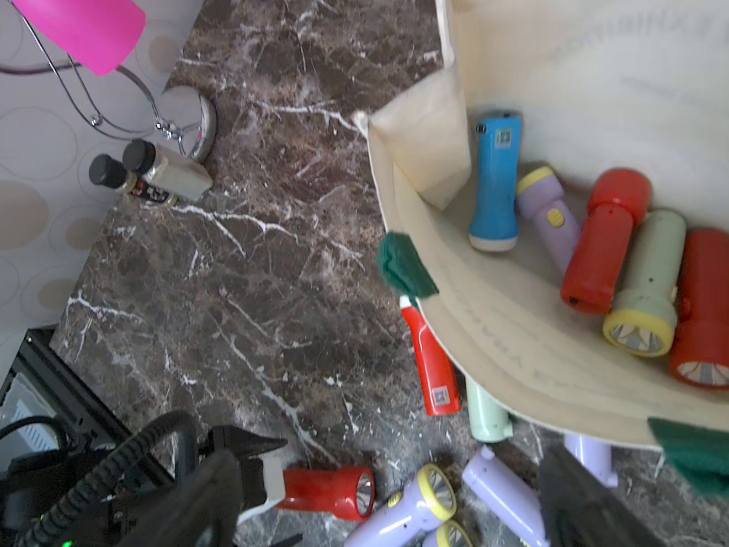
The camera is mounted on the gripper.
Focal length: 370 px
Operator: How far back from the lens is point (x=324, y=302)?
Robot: 18.3 inches
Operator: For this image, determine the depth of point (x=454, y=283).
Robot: 10.2 inches
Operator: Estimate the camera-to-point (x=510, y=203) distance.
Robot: 13.5 inches
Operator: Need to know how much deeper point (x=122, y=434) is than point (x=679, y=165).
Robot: 11.7 inches
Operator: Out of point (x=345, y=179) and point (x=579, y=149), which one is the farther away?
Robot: Point (x=345, y=179)
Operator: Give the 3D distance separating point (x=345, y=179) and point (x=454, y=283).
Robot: 10.3 inches
